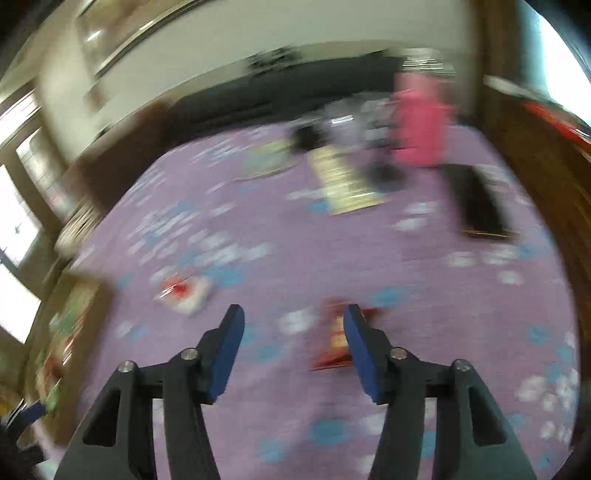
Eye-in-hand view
Relative to the camera, the spot at pixel (182, 123) sits at a depth of 129 cm.
Out of the spot at pixel (142, 352) and the spot at pixel (308, 150), closest to the camera is the spot at pixel (142, 352).
Between the spot at pixel (215, 255) and the spot at pixel (243, 106), the one that lies farther from the camera is the spot at pixel (243, 106).
Between the spot at pixel (171, 390) and the spot at pixel (243, 106), the distance is 147 cm.
Of the spot at pixel (171, 390) and the spot at pixel (435, 91), the one with the larger depth is the spot at pixel (435, 91).
From the spot at pixel (142, 352) to the spot at pixel (215, 255) it is 15 cm.
